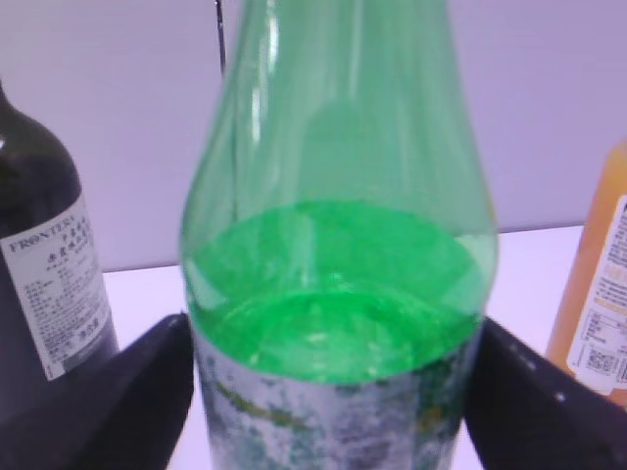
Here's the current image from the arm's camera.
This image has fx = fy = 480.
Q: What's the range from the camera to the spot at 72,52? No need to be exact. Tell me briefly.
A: I'd say 12 inches.
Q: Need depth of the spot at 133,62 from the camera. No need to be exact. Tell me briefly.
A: 12 inches, roughly.
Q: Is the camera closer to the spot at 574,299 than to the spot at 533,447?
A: No
